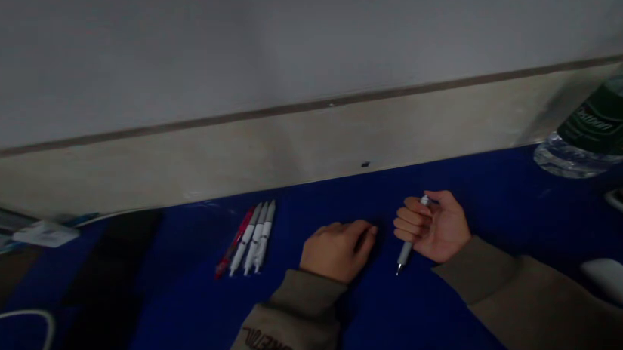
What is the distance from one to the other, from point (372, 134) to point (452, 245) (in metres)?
0.23

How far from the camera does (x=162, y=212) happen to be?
48.0cm

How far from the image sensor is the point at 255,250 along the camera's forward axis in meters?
0.37

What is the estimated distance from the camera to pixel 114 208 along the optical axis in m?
0.49

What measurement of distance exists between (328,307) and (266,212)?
207 mm

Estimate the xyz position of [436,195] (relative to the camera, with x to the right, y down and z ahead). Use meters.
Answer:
(0.167, 0.036, 0.305)

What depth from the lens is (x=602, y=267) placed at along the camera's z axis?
0.780 ft

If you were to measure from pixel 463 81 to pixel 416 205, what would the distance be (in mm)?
227

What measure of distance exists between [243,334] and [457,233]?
275mm

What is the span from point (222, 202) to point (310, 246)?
0.22 meters

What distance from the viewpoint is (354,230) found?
307 mm

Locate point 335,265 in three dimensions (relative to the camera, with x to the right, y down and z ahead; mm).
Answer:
(29, 138, 283)

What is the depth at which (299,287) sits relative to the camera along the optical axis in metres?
0.28

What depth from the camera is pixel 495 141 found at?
41.2 cm

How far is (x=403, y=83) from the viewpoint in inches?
11.90

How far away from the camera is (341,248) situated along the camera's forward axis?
0.29 metres

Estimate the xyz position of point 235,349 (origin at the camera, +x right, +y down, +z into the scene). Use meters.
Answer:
(-0.077, 0.241, 0.272)

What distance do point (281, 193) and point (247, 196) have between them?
61 millimetres
